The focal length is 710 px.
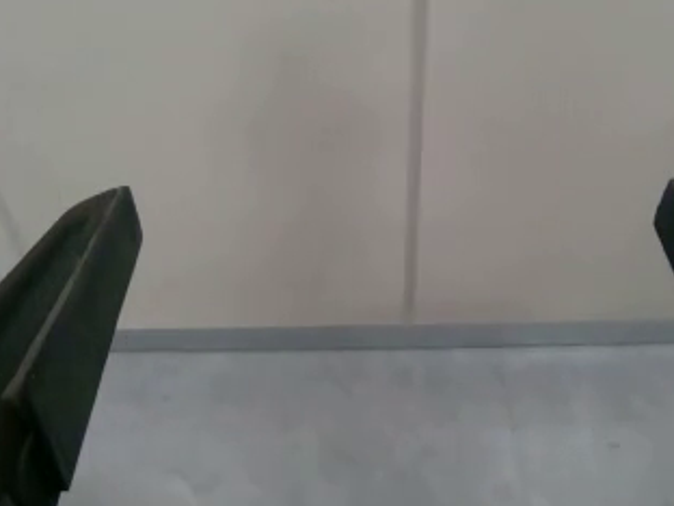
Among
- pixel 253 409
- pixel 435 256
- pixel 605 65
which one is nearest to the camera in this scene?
pixel 605 65

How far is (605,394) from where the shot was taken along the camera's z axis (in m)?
0.83

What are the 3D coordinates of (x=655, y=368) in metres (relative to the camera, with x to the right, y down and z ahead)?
(0.386, 0.140, 0.850)

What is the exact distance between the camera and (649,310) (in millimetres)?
775

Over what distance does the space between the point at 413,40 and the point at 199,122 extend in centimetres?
19.2

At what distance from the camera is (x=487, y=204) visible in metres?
0.67

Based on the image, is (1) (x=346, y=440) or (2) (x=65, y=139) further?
(1) (x=346, y=440)

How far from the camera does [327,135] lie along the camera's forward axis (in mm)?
613

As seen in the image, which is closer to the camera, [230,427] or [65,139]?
[65,139]

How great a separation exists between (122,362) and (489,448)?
1.482 feet

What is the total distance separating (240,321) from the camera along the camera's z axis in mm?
778

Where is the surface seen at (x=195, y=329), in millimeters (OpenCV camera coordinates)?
(-172, 93, 868)

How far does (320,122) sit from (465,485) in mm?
416

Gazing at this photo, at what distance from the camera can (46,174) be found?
63.7 centimetres

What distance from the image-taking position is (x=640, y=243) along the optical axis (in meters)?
0.71

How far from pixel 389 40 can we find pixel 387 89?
0.04 metres

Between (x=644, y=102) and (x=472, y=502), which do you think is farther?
(x=472, y=502)

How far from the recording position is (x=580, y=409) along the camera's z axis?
81.4cm

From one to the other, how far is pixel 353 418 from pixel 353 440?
0.03 m

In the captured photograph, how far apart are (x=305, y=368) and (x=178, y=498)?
0.688 ft

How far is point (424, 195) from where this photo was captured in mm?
663

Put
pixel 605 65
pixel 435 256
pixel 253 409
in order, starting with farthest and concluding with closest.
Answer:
1. pixel 253 409
2. pixel 435 256
3. pixel 605 65

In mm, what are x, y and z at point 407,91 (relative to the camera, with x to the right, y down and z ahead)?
(58, -134, 585)
